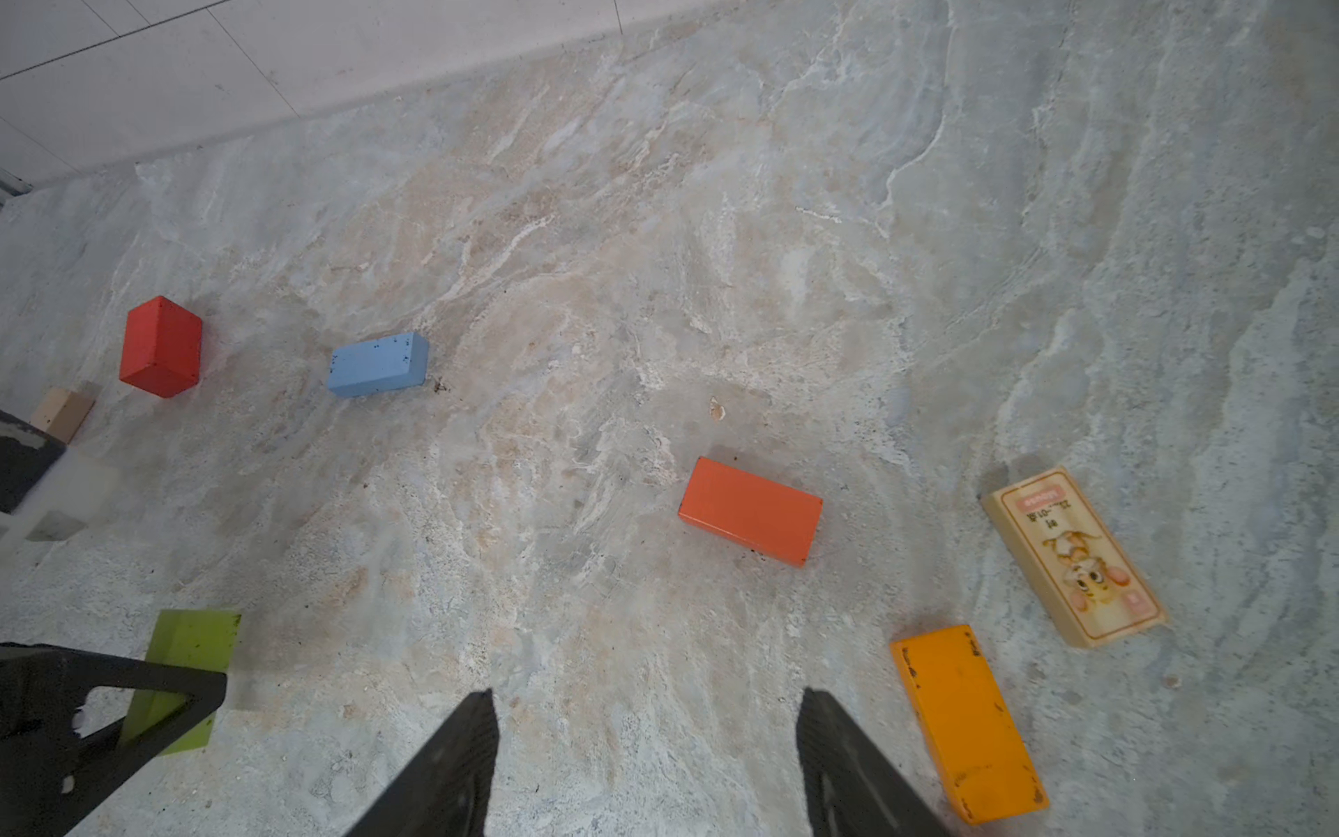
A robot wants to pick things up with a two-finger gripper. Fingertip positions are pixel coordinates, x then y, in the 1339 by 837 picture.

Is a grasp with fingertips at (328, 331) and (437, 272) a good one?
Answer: No

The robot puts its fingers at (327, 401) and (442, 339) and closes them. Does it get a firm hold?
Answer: Yes

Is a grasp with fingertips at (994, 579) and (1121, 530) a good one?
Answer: Yes

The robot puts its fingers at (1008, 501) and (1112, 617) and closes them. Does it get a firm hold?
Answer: No

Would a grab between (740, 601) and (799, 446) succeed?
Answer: Yes

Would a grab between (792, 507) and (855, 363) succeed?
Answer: No

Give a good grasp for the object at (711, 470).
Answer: [[730, 568], [766, 460]]

